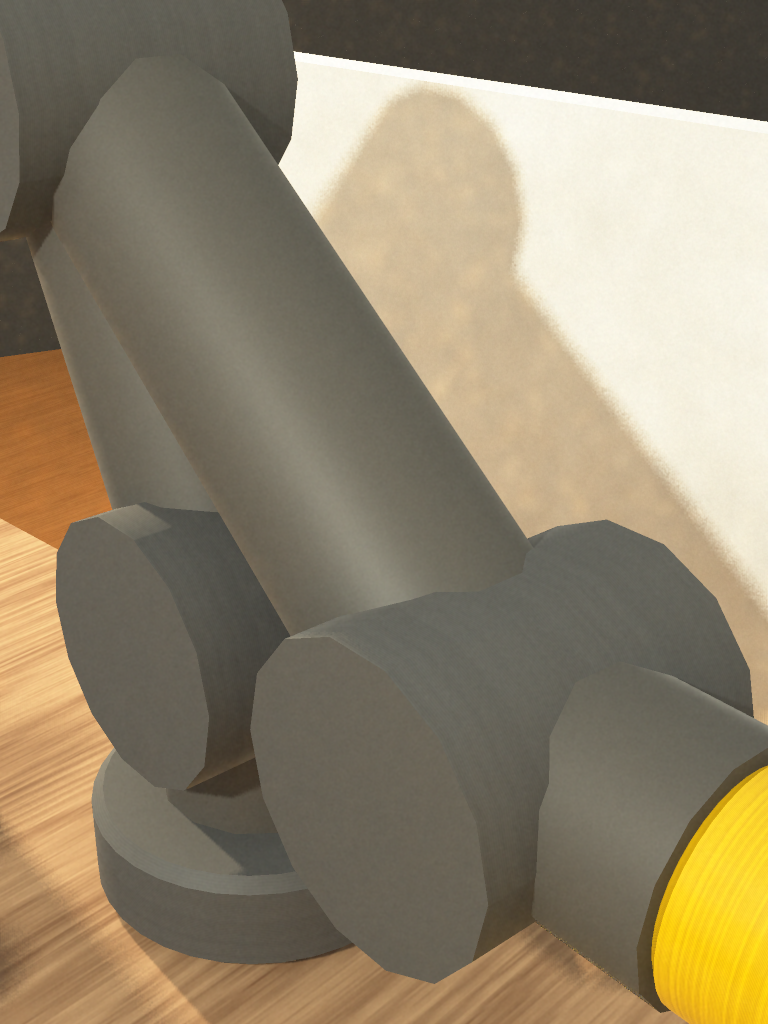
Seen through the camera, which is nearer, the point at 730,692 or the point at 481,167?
the point at 730,692

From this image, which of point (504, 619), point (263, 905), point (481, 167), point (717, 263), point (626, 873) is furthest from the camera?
point (481, 167)

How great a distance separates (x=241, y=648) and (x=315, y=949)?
10.9 centimetres

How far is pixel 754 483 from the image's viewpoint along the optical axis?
1.822 ft

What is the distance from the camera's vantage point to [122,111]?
389 millimetres

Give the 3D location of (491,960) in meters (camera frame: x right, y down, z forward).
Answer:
(0.034, 0.140, 0.445)

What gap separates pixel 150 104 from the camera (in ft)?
1.279

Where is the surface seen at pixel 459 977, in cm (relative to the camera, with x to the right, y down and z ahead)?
(2.3, 14.3, 43.8)

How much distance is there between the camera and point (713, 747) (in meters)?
0.298

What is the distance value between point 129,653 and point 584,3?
12.373ft

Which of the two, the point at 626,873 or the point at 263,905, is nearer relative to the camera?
the point at 626,873

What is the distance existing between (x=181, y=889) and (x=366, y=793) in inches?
5.11

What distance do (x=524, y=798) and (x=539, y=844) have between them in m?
0.012

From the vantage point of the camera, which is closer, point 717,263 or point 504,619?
point 504,619

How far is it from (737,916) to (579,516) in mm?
356

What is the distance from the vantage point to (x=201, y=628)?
1.274 ft

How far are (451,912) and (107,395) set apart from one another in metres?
0.187

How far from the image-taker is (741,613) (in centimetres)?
57.9

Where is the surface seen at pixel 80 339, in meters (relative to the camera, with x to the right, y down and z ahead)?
(-0.089, -0.050, 0.417)

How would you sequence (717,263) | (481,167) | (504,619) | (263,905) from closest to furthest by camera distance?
(504,619) < (263,905) < (717,263) < (481,167)

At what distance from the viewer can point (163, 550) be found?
0.396 meters

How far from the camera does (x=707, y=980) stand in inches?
11.03

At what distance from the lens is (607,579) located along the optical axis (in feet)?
1.129
